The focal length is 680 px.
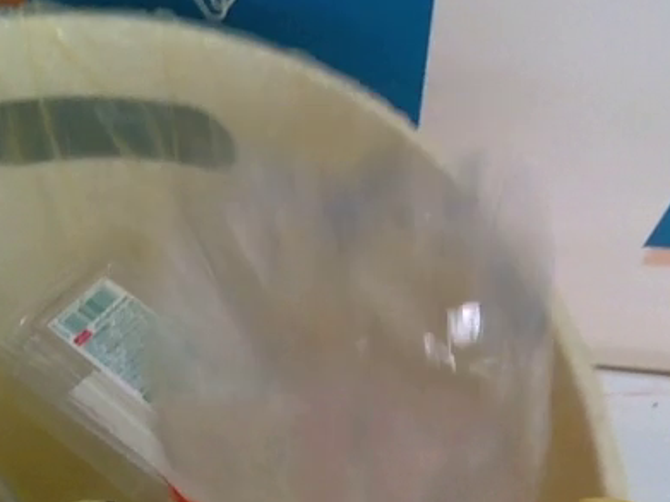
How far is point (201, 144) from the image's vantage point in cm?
21.7

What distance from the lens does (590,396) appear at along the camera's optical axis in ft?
0.421

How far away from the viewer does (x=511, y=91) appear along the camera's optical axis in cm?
27.7

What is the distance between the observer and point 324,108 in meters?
0.183

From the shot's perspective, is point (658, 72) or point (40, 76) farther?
point (658, 72)

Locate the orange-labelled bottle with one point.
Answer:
(350,388)

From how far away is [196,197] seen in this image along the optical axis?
9.15 inches

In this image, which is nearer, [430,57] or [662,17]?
[662,17]

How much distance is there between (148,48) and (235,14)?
0.253 ft

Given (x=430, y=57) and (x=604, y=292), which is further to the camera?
(x=604, y=292)

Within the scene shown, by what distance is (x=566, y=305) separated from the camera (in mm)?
404

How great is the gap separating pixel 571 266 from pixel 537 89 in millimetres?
131

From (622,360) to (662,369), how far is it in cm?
2.7

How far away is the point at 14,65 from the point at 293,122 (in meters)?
0.085

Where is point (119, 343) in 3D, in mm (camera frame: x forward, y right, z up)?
(220, -71, -30)

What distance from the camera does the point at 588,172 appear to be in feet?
1.016

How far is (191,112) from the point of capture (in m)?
0.209

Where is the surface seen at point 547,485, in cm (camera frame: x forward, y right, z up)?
(13.3, 4.3, -4.7)
